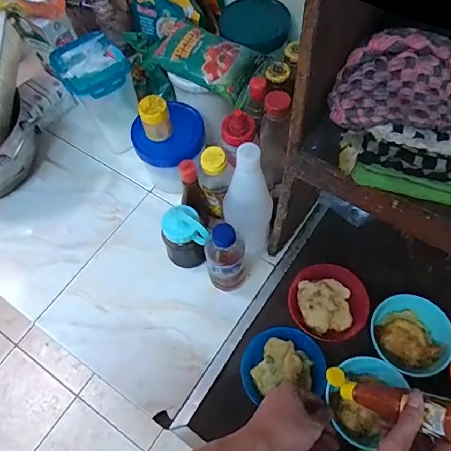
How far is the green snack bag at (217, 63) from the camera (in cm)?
67.6
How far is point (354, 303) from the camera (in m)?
0.610
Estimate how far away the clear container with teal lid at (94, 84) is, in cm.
76.0
